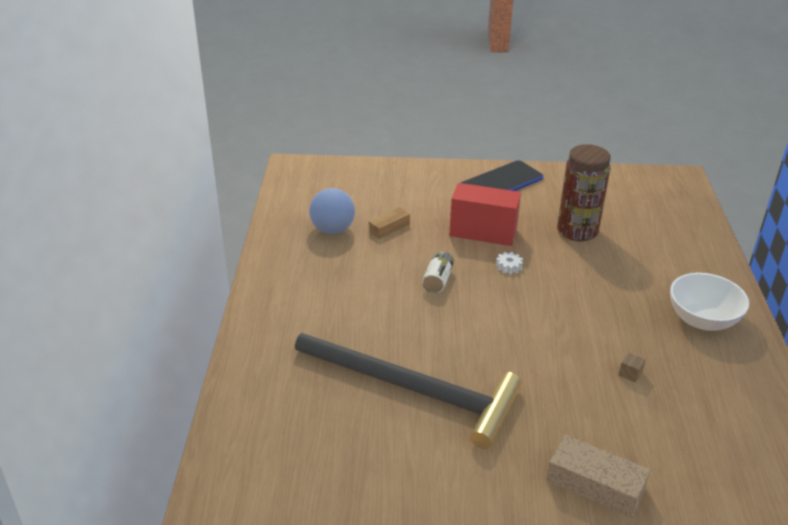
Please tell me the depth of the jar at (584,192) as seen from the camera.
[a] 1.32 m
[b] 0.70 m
a

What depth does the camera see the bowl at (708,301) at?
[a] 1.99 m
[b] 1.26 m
b

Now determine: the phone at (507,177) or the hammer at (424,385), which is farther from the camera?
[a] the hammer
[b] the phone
b

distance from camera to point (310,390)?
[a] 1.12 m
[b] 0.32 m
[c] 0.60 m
a

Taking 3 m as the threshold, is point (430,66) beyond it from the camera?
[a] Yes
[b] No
a

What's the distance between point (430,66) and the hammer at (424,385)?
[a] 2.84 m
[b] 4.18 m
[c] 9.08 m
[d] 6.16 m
a

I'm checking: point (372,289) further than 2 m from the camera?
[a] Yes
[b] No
b

